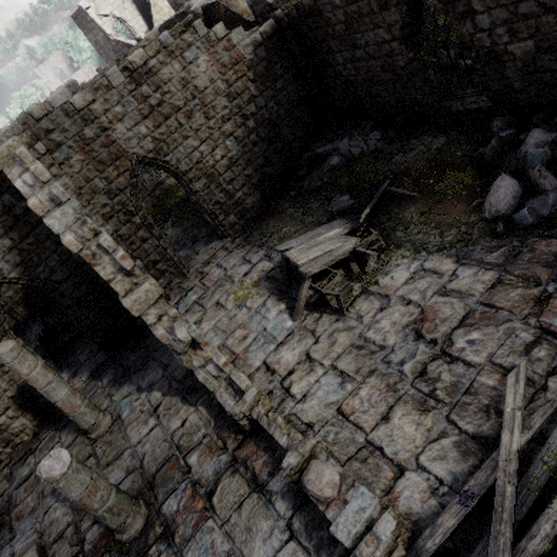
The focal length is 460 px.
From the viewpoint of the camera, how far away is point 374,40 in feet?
40.7

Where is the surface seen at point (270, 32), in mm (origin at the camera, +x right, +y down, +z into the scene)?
(-270, -8175, 14370)

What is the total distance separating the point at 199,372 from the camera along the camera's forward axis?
9.61 metres

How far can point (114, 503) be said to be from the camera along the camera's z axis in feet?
28.3

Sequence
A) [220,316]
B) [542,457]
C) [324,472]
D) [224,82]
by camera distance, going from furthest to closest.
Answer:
[224,82]
[220,316]
[324,472]
[542,457]

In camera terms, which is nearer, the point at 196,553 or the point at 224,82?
the point at 196,553

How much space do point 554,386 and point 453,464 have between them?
1.81 meters

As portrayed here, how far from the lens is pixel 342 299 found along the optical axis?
10048mm

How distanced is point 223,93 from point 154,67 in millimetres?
2333

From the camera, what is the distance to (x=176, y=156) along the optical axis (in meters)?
14.0

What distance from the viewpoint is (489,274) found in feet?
29.2

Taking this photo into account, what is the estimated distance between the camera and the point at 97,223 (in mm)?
12969

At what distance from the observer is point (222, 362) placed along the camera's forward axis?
31.2 feet

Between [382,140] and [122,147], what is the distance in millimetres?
7832

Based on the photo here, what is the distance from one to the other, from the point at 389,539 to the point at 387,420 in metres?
2.18

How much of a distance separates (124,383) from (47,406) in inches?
119

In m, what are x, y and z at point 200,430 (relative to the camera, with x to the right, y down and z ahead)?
(-1.70, 3.20, 10.07)

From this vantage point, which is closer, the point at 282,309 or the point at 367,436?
the point at 367,436

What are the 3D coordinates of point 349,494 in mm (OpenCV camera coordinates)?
(929, 2892, 6631)

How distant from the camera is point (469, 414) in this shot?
725 cm

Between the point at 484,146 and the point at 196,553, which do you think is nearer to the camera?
the point at 196,553

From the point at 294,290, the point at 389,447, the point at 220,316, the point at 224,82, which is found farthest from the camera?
the point at 224,82

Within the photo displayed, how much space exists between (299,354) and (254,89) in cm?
931
